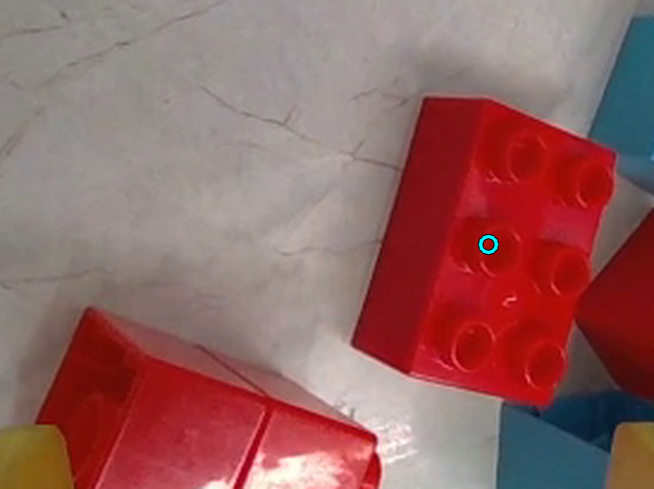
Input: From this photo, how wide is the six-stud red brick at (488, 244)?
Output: I'd put it at 0.036 m.
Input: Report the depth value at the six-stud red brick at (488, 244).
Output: Somewhere near 0.156 m.
